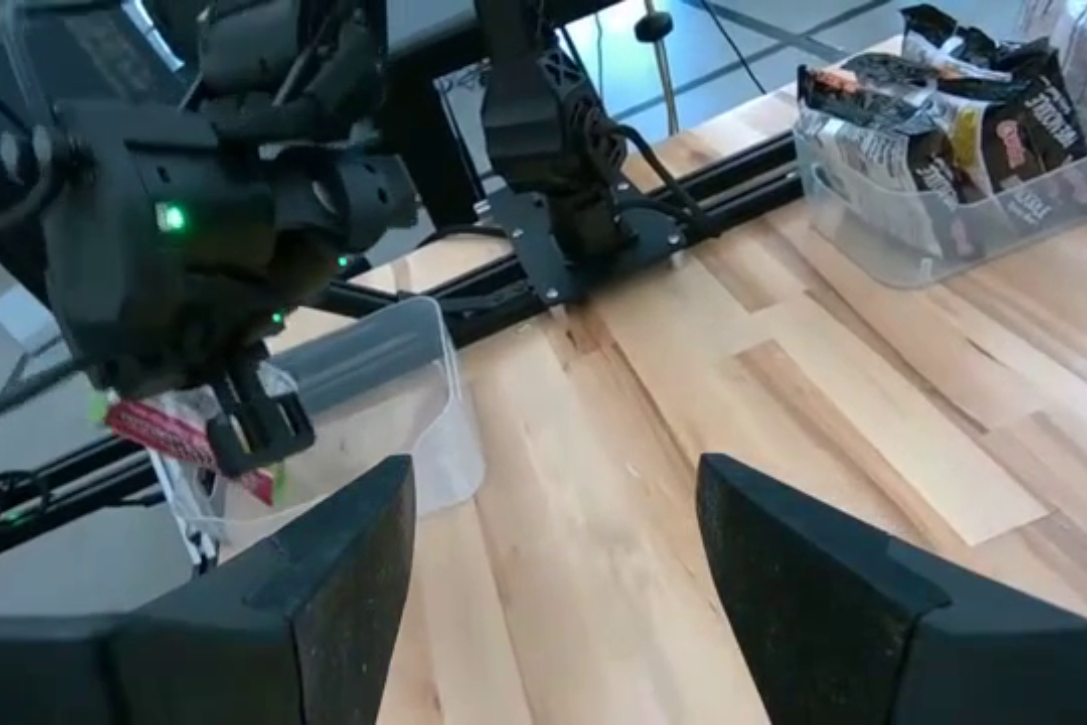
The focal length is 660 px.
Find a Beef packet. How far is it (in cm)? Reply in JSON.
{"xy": [876, 139], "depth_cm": 38.3}
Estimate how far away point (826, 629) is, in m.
0.072
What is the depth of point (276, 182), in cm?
26.5
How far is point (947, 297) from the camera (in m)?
0.422
